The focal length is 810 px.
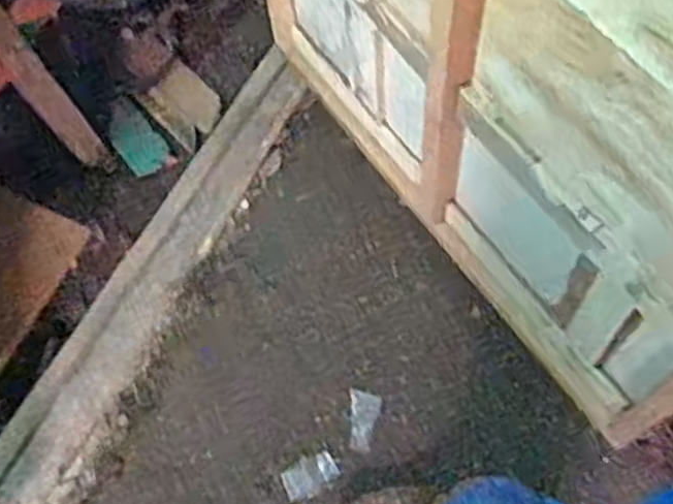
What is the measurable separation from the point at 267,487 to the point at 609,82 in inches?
36.61

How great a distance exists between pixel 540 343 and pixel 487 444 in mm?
217

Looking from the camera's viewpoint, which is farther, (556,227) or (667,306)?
(556,227)

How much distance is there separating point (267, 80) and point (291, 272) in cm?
43.4

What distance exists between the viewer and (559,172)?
1035 millimetres

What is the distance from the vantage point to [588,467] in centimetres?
141.4

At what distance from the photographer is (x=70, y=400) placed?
1.512 m

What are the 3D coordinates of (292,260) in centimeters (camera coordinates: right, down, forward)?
(-8.8, 1.7, 162.9)

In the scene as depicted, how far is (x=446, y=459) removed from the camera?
4.735 feet

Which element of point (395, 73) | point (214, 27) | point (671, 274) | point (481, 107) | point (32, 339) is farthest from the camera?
point (214, 27)

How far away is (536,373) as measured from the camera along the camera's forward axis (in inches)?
57.45

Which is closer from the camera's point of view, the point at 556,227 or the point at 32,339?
the point at 556,227

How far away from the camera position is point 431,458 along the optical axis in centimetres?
144.6

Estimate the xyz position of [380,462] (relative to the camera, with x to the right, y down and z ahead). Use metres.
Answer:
(0.077, 0.370, 1.431)

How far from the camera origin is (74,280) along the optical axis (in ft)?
5.067

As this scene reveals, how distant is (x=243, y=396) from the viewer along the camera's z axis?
1511 mm

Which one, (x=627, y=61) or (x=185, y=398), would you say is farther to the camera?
(x=185, y=398)

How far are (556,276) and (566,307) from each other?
0.081m

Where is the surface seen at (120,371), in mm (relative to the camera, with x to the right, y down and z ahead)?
(-410, 226, 1540)

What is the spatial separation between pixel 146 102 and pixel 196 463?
0.758 metres

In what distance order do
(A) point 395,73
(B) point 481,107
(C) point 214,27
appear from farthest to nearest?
1. (C) point 214,27
2. (A) point 395,73
3. (B) point 481,107

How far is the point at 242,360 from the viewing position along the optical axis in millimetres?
1540

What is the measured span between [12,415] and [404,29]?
0.986m
